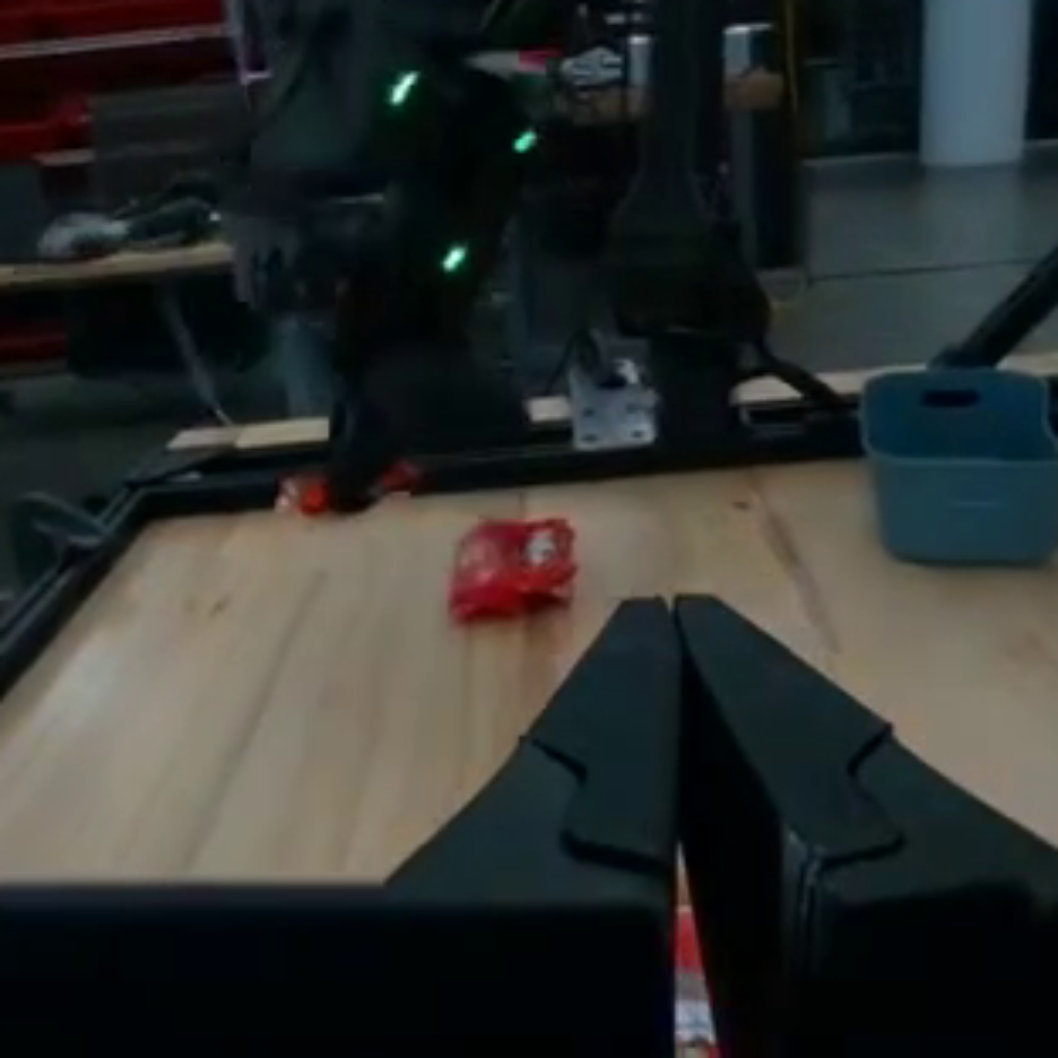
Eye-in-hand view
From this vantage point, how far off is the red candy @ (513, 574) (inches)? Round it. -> 22
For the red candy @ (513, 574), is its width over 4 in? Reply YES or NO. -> NO
